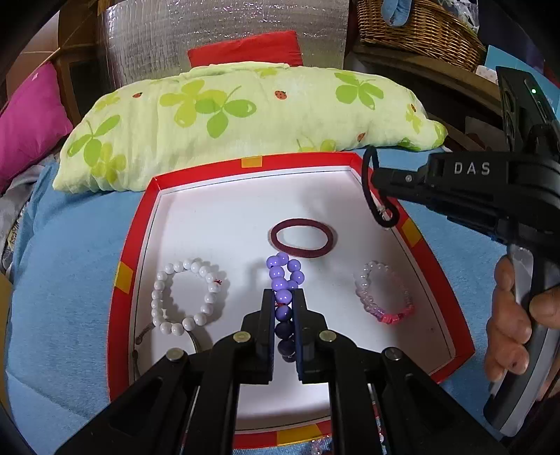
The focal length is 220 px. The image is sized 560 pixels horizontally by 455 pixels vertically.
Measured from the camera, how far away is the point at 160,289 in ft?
0.515

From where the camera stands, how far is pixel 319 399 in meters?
0.113

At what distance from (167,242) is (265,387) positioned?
159mm

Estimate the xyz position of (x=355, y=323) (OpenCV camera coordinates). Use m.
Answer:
(0.056, 0.062, 0.145)

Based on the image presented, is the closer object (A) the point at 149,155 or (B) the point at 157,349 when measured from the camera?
(B) the point at 157,349

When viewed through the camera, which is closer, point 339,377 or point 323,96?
point 339,377

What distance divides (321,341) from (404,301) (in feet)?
0.383

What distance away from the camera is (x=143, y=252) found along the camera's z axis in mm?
184

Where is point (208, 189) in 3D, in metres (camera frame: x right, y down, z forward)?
(-0.085, -0.061, 0.242)

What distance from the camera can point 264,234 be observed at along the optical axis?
0.651ft

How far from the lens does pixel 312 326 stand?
87 mm

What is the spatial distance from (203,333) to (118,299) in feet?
0.256

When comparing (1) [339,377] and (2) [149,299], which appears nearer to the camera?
(1) [339,377]

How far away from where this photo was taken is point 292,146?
29.0 cm

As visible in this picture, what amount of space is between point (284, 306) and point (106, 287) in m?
0.189

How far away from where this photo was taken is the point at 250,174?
25.1 cm

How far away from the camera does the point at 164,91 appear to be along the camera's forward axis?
251 millimetres
